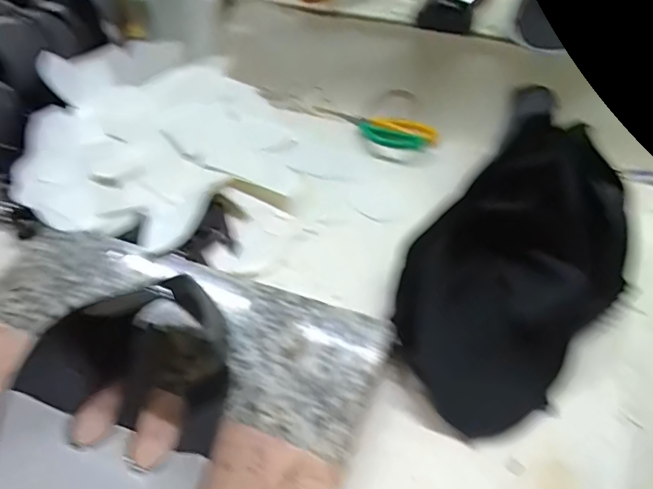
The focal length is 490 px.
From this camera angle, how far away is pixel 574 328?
1.419 feet

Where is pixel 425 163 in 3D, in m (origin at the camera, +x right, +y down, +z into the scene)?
(0.130, -0.107, 0.652)

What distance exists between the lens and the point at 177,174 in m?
0.570

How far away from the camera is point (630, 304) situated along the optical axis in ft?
1.484

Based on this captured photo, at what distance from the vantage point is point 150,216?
544mm

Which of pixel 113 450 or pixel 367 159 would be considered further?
pixel 367 159

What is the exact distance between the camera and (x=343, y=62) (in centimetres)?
78.4

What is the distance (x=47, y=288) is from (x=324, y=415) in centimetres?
29.0

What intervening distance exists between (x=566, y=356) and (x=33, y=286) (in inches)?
19.02

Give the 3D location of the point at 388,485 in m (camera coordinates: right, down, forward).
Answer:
(0.045, 0.176, 0.362)

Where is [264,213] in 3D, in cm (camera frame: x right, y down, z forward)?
(-7.0, -3.4, 55.5)

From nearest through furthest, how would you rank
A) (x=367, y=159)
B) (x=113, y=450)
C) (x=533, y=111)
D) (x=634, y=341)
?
(x=113, y=450)
(x=634, y=341)
(x=533, y=111)
(x=367, y=159)

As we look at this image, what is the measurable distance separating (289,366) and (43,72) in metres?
0.513

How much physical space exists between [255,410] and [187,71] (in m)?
0.493

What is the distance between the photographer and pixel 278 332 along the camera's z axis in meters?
0.432

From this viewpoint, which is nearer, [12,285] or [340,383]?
[340,383]

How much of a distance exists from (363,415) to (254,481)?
9.7cm

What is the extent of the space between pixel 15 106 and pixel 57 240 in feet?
0.820

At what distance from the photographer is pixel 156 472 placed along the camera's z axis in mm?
344

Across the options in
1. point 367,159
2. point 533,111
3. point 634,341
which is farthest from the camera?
point 367,159

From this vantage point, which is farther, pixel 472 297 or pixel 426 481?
pixel 472 297

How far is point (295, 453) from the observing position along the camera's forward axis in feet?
1.171

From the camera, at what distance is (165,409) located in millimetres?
378
